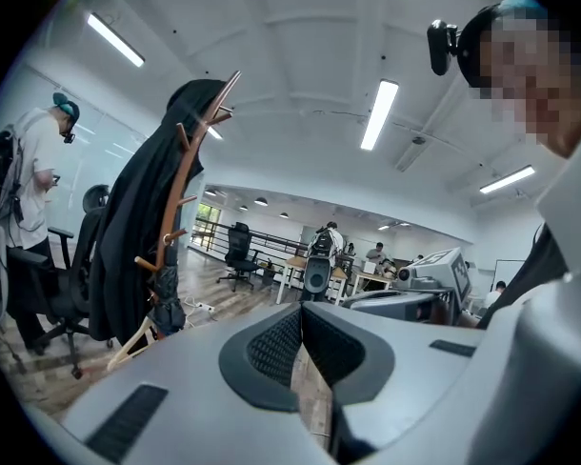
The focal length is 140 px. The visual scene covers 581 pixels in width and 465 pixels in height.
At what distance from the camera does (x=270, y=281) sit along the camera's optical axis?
311.8cm

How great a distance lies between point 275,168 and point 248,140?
137.4 cm

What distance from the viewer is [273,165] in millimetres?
3576

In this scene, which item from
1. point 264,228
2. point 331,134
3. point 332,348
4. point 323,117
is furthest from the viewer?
point 264,228

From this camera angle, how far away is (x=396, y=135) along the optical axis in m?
2.182

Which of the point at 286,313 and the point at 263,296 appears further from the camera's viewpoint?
the point at 263,296

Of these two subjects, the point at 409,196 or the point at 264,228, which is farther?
the point at 264,228

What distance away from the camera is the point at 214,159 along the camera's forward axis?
158.11 inches

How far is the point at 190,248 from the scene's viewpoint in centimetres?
430.5

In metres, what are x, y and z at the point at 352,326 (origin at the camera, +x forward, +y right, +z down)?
(0.060, 0.030, 0.047)

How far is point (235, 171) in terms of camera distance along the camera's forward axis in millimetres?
3836

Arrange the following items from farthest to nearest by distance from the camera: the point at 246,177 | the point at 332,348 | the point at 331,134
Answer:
the point at 246,177
the point at 331,134
the point at 332,348

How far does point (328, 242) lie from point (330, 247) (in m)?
0.086

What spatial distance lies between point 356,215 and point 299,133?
295.9 cm

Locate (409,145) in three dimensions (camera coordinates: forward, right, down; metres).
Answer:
(2.227, 2.503, -1.877)

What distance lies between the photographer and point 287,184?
348.2 centimetres

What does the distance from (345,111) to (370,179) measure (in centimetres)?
164.6

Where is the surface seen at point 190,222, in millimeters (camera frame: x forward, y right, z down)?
(4047, -3127, -314)

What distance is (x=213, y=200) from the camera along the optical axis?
4772mm

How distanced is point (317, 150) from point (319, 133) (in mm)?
454

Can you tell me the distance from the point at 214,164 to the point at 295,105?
2.995 metres

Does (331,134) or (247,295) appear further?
(331,134)

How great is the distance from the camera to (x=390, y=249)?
13.608 ft
